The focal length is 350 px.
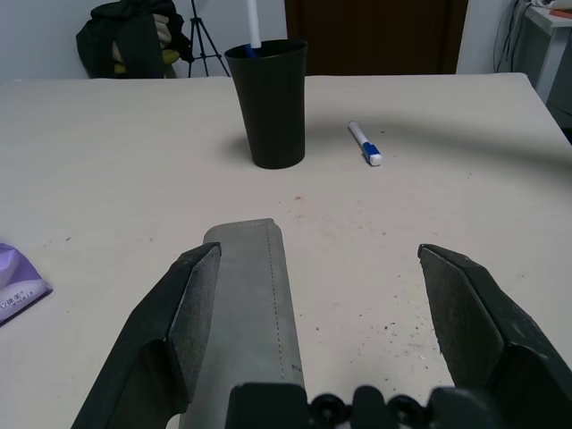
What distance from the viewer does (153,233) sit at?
302 mm

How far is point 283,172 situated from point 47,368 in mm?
254

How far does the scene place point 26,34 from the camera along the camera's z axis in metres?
1.318

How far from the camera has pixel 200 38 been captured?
213.4cm

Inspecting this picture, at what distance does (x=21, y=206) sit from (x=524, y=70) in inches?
70.84

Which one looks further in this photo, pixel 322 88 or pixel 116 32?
pixel 116 32

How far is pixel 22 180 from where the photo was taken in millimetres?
419

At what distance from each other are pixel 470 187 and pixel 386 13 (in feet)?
6.096

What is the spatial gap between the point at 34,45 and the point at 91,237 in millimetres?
1494

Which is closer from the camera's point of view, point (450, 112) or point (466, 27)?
point (450, 112)

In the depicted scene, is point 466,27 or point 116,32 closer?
point 116,32

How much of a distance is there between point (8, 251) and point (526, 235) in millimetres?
355

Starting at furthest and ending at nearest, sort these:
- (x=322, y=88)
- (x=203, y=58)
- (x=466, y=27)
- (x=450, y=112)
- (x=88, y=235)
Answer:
(x=203, y=58) → (x=466, y=27) → (x=322, y=88) → (x=450, y=112) → (x=88, y=235)

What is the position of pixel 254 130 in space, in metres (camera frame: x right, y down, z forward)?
(-0.033, -0.088, 0.351)

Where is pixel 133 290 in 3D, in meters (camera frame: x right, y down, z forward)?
(-0.110, 0.053, 0.249)

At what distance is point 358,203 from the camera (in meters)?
0.307

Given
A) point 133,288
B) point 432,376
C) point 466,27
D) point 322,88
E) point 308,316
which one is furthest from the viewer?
point 466,27

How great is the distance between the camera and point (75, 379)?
19.7cm

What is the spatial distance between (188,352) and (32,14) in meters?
1.773

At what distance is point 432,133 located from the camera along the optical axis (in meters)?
0.404

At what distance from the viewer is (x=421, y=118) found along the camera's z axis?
443 millimetres

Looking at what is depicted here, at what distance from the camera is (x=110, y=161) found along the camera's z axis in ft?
1.433

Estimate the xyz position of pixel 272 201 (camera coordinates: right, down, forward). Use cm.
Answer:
(-1.4, -1.5, 32.4)
